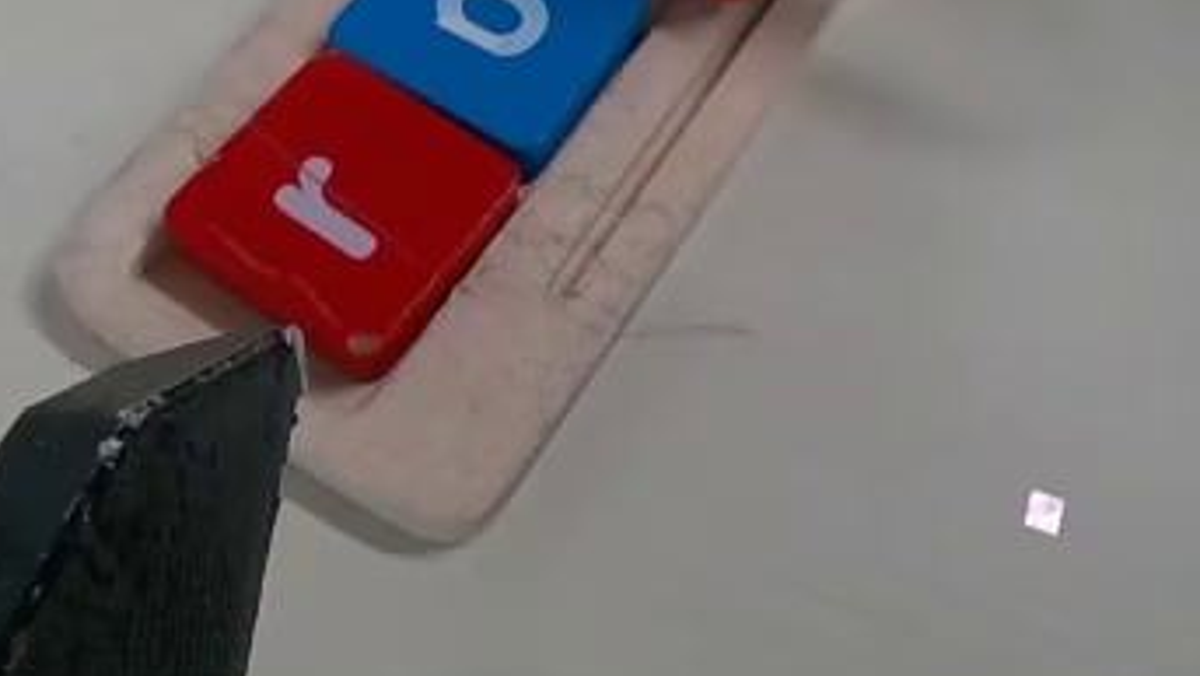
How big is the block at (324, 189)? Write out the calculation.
True span ≈ 3.1 cm
Endpoints: (242, 128), (452, 286)
Apparent span = √((452 − 242)² + (286 − 128)²) = 263 px
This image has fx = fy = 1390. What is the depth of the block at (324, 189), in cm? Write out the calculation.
Depth = focal length × true span / apparent span = 1390 × 3.1 / 263 = 16.4 cm
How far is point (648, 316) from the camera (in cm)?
16.5
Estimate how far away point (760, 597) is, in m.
0.152
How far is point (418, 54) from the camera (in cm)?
16.9
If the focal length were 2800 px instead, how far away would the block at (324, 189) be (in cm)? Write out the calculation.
Depth = focal length × true span / apparent span = 2800 × 3.1 / 263 = 33.0 cm
